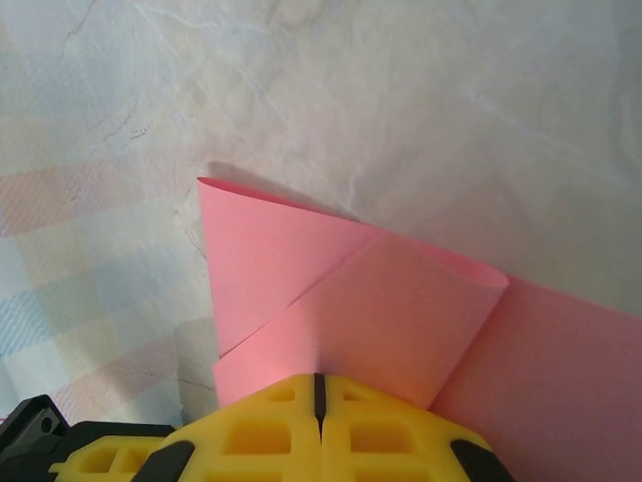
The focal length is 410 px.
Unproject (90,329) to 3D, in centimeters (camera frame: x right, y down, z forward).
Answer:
(-12.3, 4.7, 21.3)

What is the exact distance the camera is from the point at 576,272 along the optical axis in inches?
2.08

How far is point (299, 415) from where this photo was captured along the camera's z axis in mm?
71

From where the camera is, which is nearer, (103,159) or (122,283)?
(103,159)

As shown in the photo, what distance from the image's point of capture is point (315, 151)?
7.5 centimetres

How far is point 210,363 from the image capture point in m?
0.131

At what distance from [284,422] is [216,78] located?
7.0cm

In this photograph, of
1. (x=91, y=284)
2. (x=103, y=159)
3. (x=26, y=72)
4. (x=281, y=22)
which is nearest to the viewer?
(x=281, y=22)

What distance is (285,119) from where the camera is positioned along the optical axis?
77mm

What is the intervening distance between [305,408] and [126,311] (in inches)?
4.85

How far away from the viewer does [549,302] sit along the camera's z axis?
0.185 ft

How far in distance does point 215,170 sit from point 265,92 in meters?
0.026

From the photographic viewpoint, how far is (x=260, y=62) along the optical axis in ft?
0.252

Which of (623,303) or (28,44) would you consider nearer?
(623,303)

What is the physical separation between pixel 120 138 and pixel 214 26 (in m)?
0.059

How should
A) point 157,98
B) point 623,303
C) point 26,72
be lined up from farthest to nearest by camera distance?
point 26,72
point 157,98
point 623,303

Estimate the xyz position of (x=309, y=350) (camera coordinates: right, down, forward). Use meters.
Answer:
(-0.003, 0.025, 0.092)

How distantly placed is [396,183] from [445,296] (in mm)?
20

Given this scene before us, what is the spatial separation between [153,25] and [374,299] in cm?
8.1

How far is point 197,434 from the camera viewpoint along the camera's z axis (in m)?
0.065

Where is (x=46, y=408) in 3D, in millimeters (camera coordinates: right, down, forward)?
(-118, 72, 171)

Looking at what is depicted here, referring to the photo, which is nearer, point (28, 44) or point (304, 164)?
point (304, 164)

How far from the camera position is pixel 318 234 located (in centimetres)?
8.0
